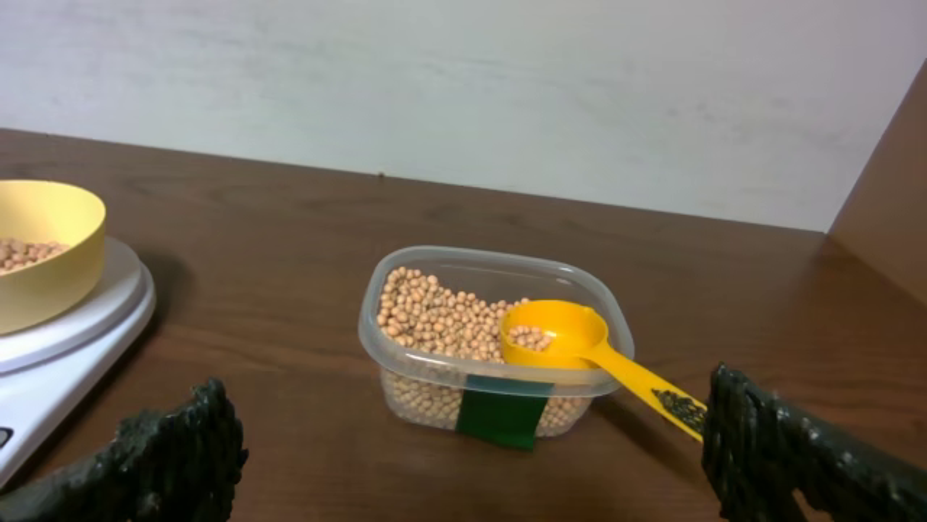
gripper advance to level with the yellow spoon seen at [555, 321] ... 7.6in.
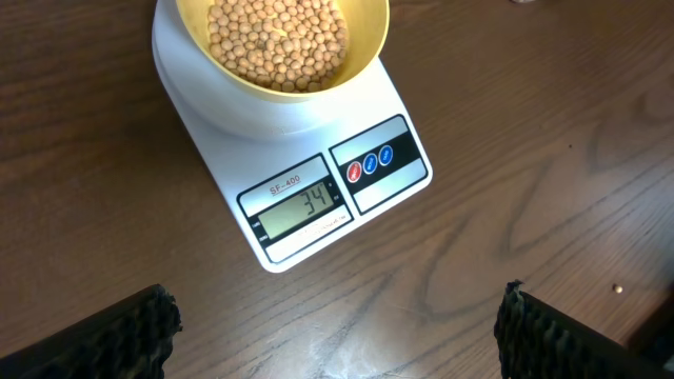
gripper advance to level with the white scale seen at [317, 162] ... 6.2in.
